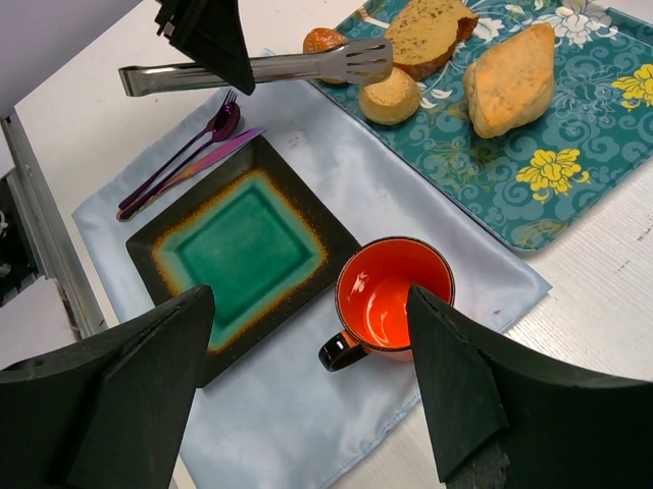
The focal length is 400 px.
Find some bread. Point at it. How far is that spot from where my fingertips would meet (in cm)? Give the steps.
Where the fingertips would meet: pixel (309, 295), depth ≈ 14.9 cm
Bread: pixel (391, 97), depth ≈ 42.0 cm
Ahead = object depth - fingertip depth = 42.0 - 14.9 = 27.1 cm
Right of the fingertips ≈ 7.4 cm
Down from the fingertips ≈ -17.9 cm
Total distance = sqrt(ahead^2 + right^2 + down^2) = sqrt(27.1^2 + 7.4^2 + (-17.9)^2) = 33.3 cm
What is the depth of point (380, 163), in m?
0.427
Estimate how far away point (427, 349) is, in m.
0.121
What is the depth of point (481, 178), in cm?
39.6
